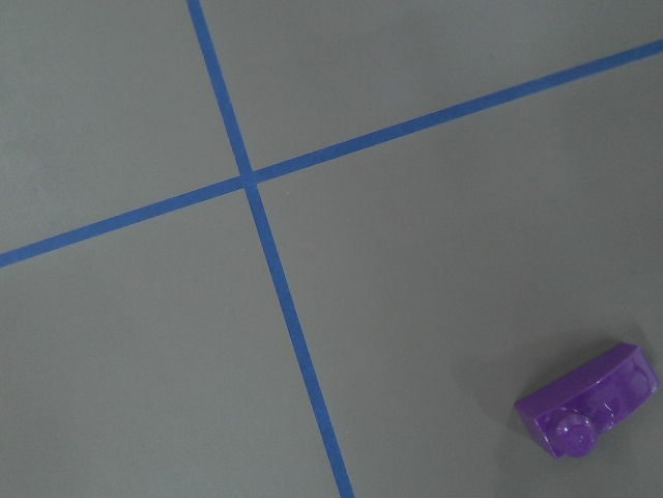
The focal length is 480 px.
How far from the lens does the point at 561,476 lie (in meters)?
0.35

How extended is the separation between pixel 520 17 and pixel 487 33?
0.03 m

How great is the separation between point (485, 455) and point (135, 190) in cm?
33.0

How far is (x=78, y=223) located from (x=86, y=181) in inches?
1.31

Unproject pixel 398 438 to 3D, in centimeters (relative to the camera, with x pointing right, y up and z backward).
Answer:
(4.9, -13.8, -35.7)

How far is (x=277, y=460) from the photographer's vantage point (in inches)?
14.11

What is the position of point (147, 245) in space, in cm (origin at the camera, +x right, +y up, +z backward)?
(-14.0, 0.5, -36.7)

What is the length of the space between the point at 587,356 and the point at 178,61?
383 millimetres

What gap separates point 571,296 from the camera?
0.36m

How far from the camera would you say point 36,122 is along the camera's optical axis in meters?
0.37

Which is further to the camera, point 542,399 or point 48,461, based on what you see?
point 48,461

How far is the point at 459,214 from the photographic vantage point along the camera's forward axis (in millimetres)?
364

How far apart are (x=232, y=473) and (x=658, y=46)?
457mm

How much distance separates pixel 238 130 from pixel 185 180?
0.182 ft

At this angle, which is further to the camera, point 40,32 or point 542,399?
point 40,32

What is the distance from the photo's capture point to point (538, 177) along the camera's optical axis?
364mm

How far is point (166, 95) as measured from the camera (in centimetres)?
37.2

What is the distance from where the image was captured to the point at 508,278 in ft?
1.18

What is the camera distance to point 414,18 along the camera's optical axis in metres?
0.37

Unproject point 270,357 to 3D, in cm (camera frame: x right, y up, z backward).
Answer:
(-4.6, -7.9, -36.2)
